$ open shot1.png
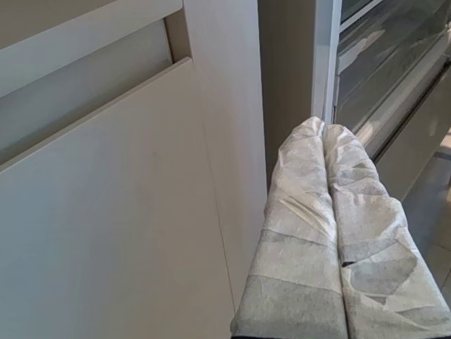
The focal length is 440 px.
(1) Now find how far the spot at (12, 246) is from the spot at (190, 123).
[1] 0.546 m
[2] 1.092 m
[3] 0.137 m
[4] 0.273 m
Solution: [3]
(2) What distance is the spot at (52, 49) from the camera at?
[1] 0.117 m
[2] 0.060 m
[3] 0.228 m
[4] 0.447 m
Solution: [3]
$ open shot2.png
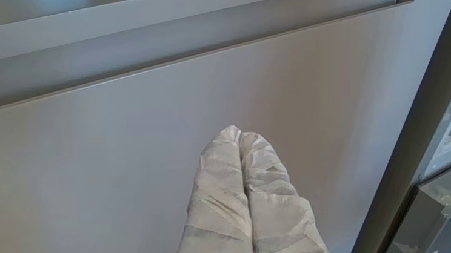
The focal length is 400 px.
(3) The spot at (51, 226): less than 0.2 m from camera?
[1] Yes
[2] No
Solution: [2]
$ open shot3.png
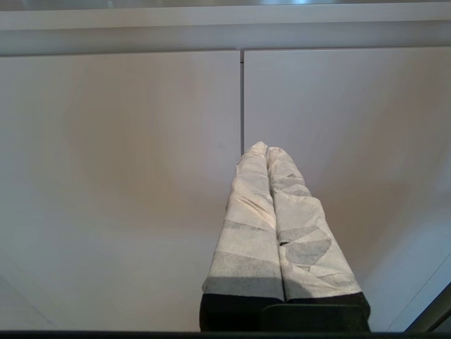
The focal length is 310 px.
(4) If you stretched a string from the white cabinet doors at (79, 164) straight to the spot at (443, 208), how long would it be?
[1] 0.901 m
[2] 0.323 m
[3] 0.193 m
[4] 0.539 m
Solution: [4]
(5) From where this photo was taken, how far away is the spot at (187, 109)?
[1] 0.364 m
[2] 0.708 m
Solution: [1]
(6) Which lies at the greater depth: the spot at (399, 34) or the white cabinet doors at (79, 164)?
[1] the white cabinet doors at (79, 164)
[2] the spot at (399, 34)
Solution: [1]
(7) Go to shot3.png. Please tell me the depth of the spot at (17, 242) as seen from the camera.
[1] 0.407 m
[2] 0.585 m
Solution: [2]
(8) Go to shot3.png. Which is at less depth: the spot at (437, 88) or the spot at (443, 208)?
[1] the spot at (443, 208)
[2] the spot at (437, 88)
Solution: [2]
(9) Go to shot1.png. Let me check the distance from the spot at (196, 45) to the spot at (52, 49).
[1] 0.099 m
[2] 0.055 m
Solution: [1]
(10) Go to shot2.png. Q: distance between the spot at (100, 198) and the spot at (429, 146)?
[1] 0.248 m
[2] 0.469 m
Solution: [2]
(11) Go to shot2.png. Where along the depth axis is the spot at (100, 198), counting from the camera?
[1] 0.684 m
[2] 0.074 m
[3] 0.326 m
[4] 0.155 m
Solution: [3]
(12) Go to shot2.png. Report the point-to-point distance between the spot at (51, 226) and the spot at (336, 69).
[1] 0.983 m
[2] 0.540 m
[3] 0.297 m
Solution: [3]
